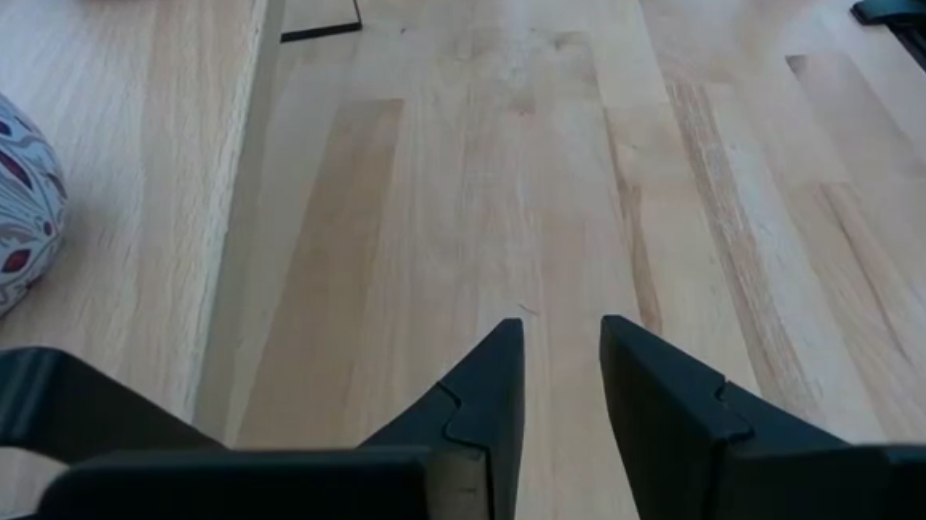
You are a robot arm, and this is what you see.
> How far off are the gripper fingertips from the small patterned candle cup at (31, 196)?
0.105 m.
